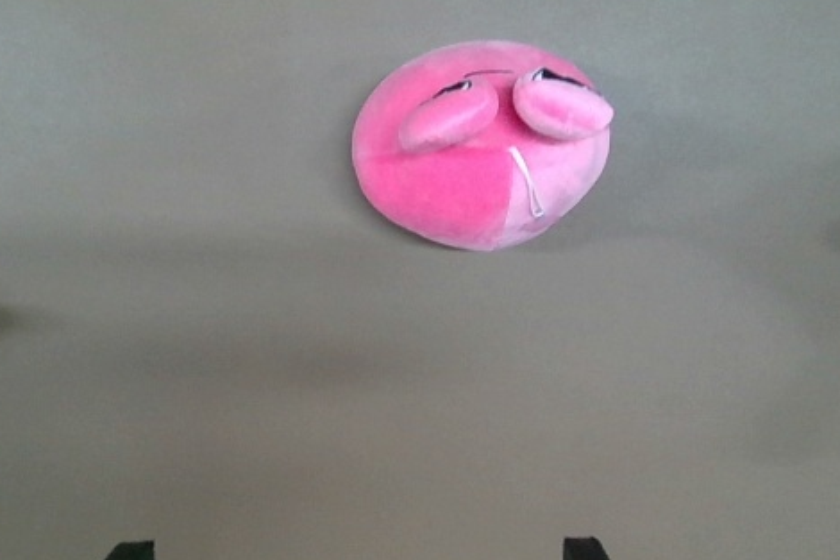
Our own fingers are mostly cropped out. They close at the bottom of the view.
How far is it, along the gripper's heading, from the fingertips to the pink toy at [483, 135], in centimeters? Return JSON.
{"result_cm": 29.3}

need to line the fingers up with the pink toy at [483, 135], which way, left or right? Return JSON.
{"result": "right"}

